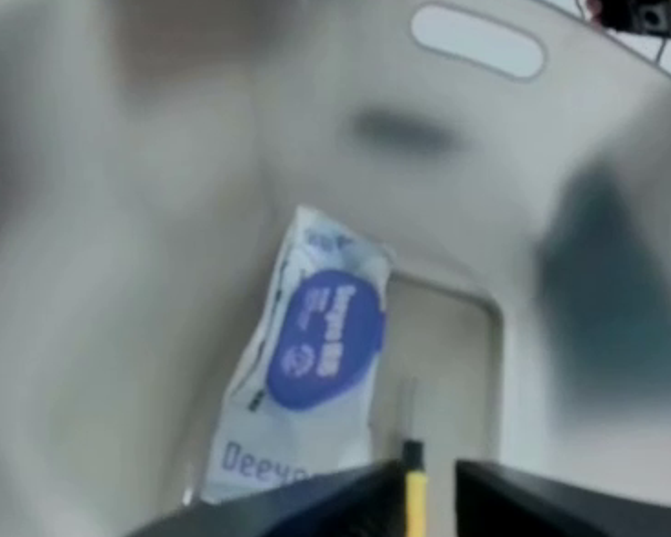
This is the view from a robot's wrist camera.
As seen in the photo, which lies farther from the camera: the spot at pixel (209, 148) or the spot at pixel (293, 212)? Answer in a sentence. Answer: Between the spot at pixel (209, 148) and the spot at pixel (293, 212), the more distant from the lens is the spot at pixel (293, 212).
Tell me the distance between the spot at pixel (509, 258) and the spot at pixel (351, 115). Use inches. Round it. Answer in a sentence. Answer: The direct distance between the spot at pixel (509, 258) and the spot at pixel (351, 115) works out to 7 inches.
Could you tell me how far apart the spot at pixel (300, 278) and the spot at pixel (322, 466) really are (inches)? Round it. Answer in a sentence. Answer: The distance from the spot at pixel (300, 278) to the spot at pixel (322, 466) is 6 inches.
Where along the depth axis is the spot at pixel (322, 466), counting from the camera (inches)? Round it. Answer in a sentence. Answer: The z-distance from the camera to the spot at pixel (322, 466) is 5 inches.
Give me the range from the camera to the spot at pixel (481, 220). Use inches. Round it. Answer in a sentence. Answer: The camera sees the spot at pixel (481, 220) at a depth of 8 inches.
